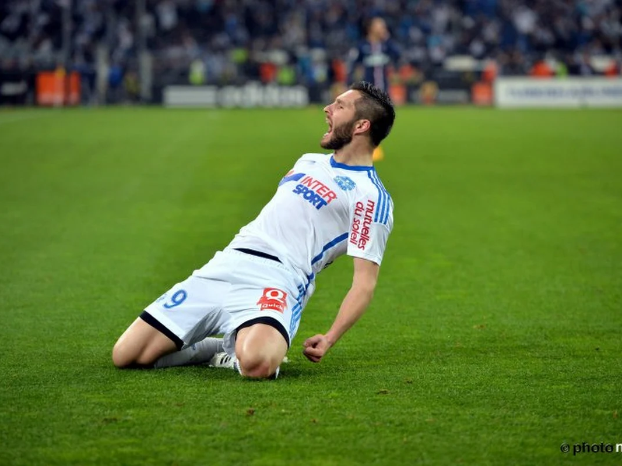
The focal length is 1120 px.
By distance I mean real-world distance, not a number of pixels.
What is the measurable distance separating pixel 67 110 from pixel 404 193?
25.4 metres

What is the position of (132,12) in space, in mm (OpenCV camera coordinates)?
(-7581, -9378, 47725)

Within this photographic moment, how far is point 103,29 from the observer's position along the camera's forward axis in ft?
152

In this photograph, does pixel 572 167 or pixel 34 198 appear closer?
pixel 34 198

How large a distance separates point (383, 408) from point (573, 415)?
2.97ft

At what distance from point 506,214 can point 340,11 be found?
35421 mm

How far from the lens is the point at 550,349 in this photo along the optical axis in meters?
6.92

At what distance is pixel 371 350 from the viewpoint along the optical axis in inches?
271

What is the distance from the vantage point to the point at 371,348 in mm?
6968

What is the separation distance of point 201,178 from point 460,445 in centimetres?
1311

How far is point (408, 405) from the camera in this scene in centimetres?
549

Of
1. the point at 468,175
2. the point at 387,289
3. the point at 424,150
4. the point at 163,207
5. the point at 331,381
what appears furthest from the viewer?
the point at 424,150

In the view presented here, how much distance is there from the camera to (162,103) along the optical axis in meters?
43.9

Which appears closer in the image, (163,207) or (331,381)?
(331,381)

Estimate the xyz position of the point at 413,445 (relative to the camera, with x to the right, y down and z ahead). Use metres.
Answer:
(0.44, 0.91, 4.81)

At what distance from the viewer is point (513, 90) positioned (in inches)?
1701

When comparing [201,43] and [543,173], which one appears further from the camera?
[201,43]

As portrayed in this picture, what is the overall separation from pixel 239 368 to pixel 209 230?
6.41m

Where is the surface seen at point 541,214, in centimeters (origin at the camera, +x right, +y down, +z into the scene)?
(287, -24, 1397)

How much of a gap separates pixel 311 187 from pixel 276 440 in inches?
75.1

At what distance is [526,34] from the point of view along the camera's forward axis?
48.4 meters

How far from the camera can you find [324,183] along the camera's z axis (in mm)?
6344

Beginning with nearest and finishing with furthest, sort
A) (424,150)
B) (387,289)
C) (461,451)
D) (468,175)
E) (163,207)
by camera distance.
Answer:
(461,451)
(387,289)
(163,207)
(468,175)
(424,150)
